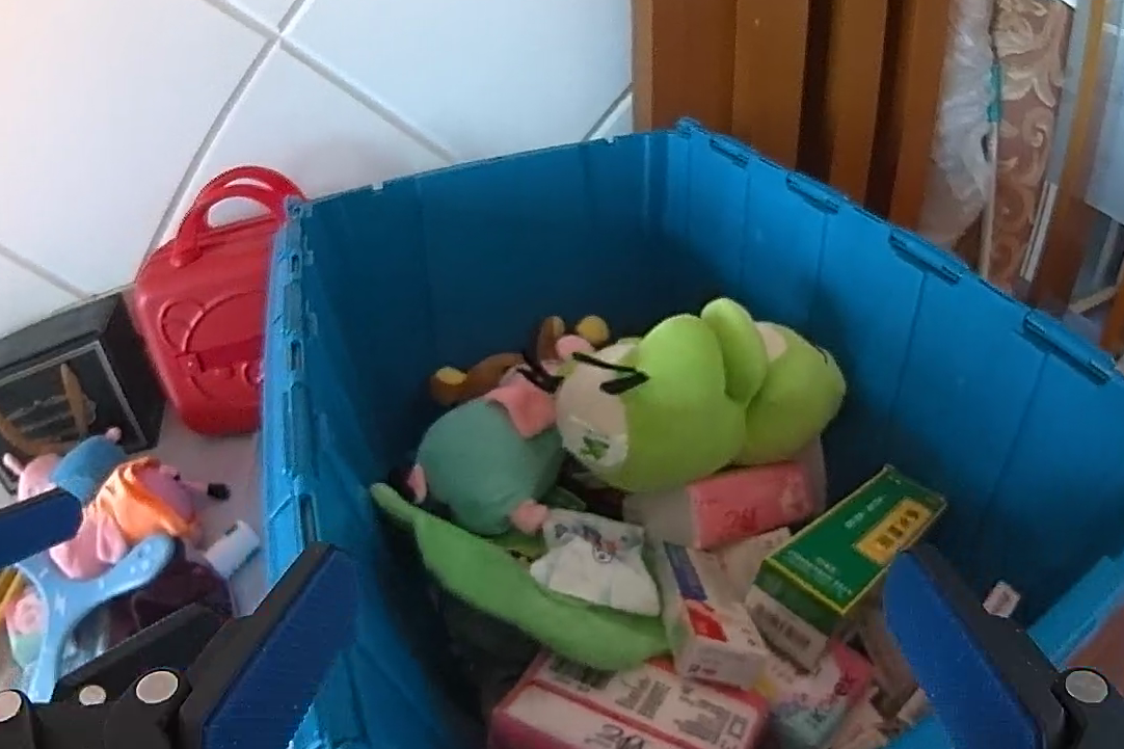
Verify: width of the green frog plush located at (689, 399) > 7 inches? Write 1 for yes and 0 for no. 0
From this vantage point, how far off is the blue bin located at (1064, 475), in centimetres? 29.8 centimetres
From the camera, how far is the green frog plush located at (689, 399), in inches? 14.3 inches
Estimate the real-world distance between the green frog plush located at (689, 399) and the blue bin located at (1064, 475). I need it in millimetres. 227 millimetres
